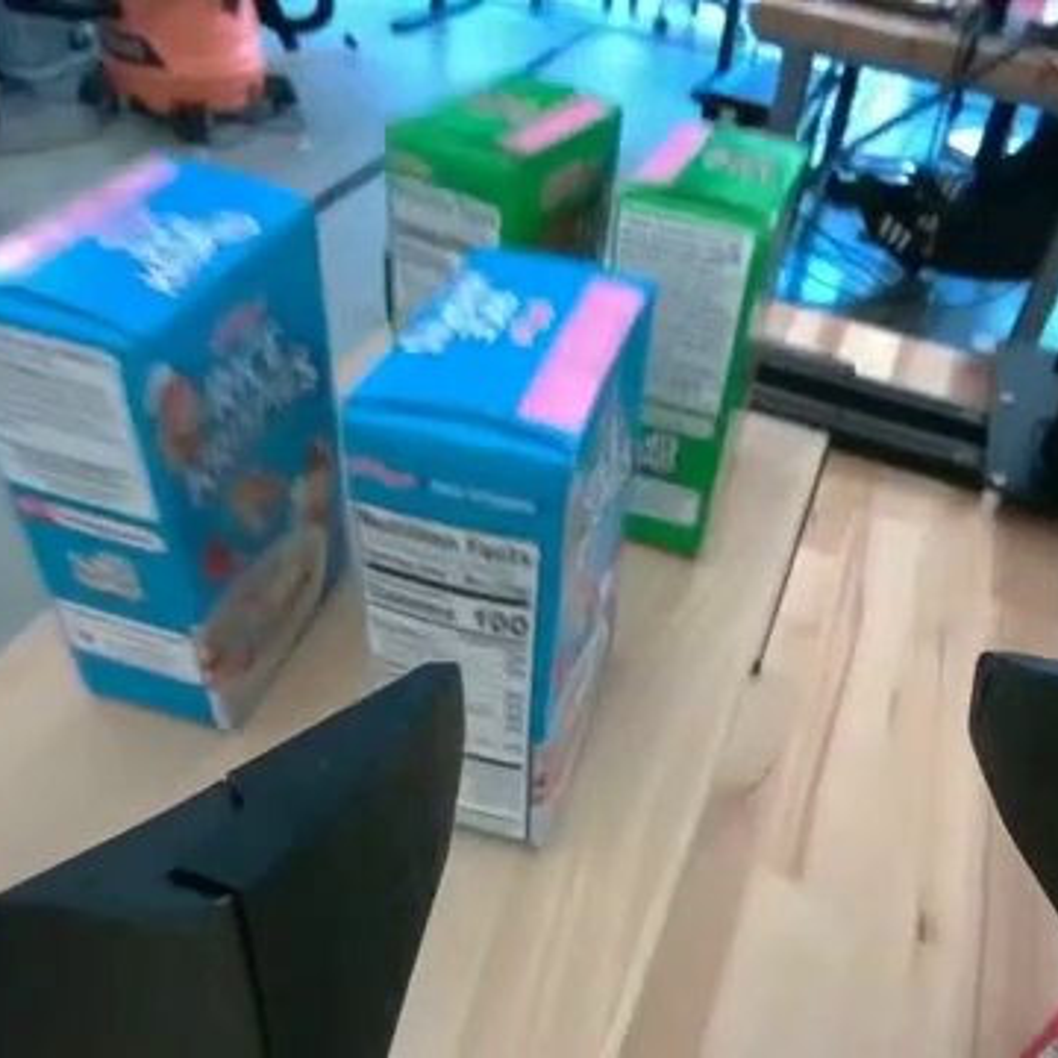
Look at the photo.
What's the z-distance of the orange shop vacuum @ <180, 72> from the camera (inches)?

It's 109.9 inches away.

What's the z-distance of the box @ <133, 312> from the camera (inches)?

It's 7.0 inches away.

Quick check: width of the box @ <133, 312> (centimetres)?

Something like 7.9 centimetres.

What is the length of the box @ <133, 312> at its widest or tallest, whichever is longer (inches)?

My estimate is 4.9 inches.

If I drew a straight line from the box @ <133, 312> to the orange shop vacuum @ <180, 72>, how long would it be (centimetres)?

Just about 318.7 centimetres.

